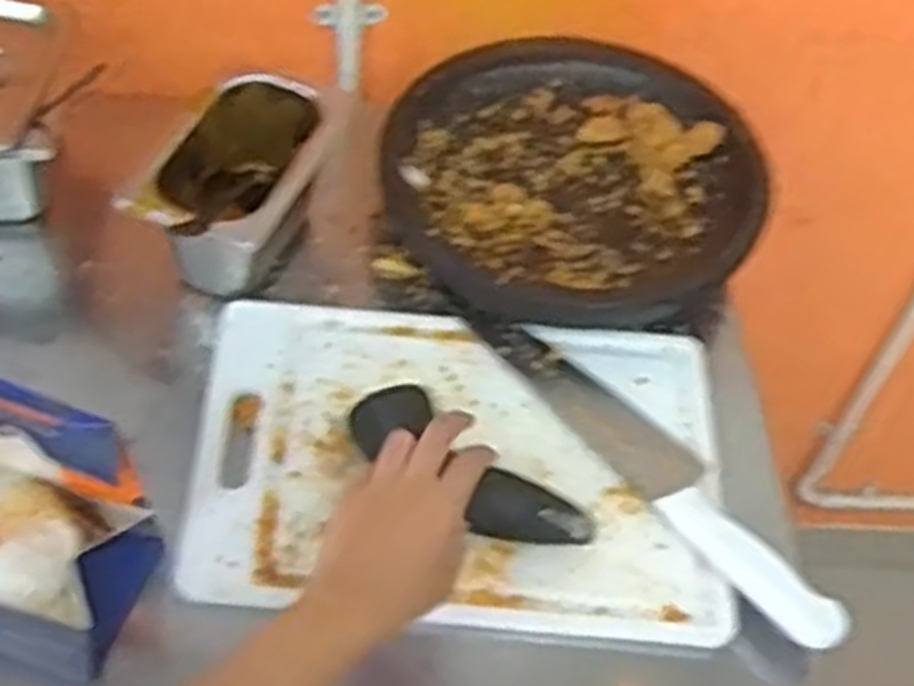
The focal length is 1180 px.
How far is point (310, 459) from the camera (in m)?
0.782
